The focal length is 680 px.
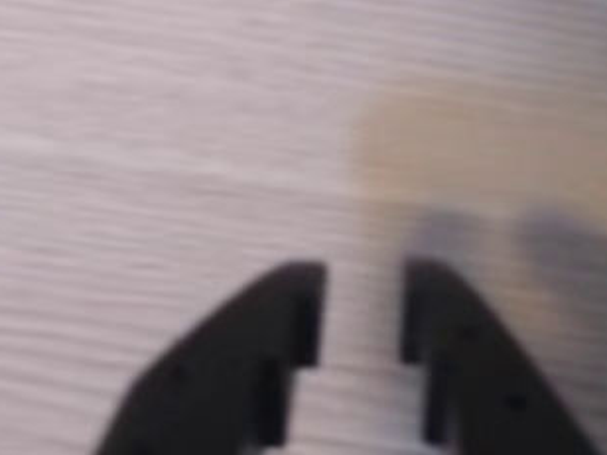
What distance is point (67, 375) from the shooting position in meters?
0.183

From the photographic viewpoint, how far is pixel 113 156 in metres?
0.178

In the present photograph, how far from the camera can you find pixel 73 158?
0.179m

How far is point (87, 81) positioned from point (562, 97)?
120 mm

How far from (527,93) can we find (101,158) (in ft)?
0.359

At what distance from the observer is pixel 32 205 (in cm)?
18.1

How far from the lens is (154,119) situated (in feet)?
0.576

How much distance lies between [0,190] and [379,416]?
0.382 ft

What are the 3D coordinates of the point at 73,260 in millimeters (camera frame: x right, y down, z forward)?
(-61, 9, 181)

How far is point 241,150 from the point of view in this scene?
0.176 meters

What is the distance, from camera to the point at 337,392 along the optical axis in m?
0.181

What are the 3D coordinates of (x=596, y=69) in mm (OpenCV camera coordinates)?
(72, -39, 169)

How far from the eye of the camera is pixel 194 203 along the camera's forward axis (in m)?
0.178

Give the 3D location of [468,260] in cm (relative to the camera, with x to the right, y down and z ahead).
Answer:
(4.2, 0.9, 17.5)

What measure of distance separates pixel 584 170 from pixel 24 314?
0.491 ft

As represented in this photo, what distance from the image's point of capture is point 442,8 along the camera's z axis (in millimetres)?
170

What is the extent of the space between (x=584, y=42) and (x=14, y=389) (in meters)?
0.172

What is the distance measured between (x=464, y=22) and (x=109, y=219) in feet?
0.340
